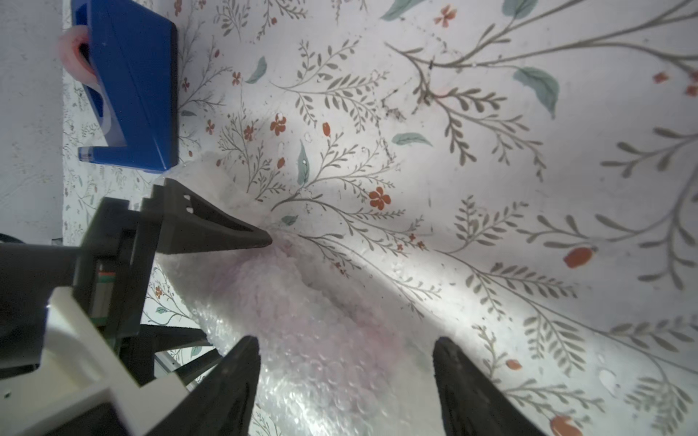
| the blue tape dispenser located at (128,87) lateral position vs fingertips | Left by 212 mm. |
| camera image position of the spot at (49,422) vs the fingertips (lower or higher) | Lower. |
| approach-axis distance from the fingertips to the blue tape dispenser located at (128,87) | 195 mm. |
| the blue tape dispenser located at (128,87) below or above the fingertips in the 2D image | Above. |
